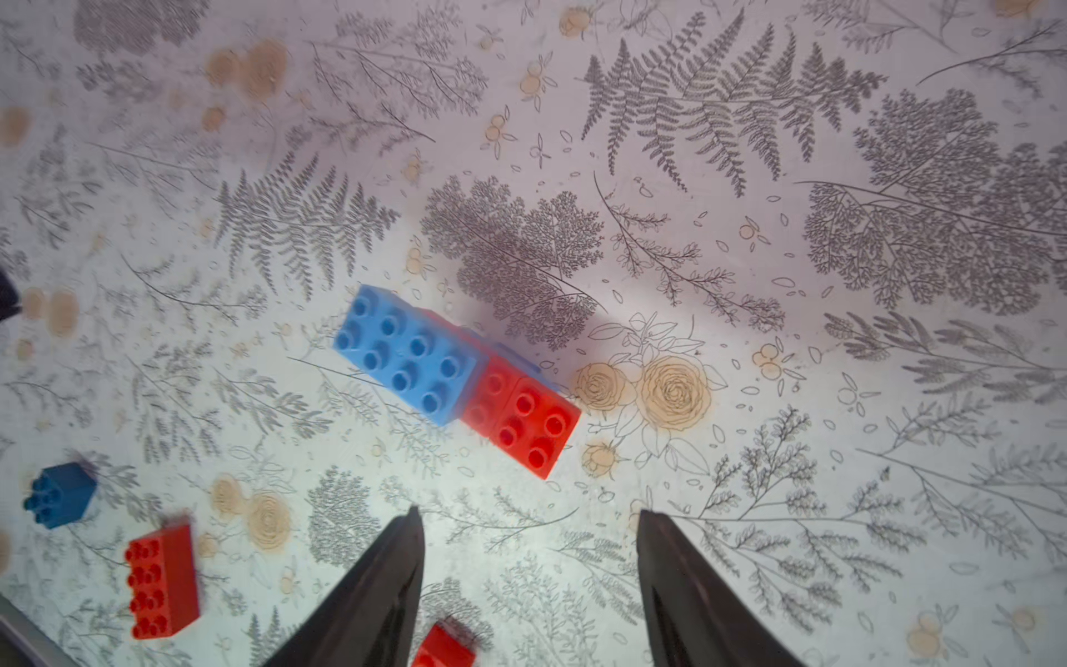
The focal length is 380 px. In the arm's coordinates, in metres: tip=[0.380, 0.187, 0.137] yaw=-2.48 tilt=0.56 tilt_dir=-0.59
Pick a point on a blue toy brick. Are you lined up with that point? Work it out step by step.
Blue toy brick: pixel (456, 374)
Going straight down, the gripper lands at: (578, 436)
Gap right in the picture ≈ -0.044 m
Gap up in the picture ≈ 0.037 m
Picture right, in the arm's axes = (cos(yaw), sin(yaw)) = (cos(-2.48), sin(-2.48)) = (-0.789, -0.614)
Picture up, in the arm's axes = (-sin(yaw), cos(yaw)) = (0.614, -0.789)
Move = gap right × picture right + gap up × picture up = -0.044 × (-0.789, -0.614) + 0.037 × (0.614, -0.789) = (0.057, -0.002) m
Target = tip + move = (0.380, 0.187) + (0.057, -0.002) = (0.437, 0.185) m
Distance to move = √(0.057² + (-0.002)²) = 0.057 m
Lined up (within 0.02 m)? 0.057 ≥ 0.02, so no
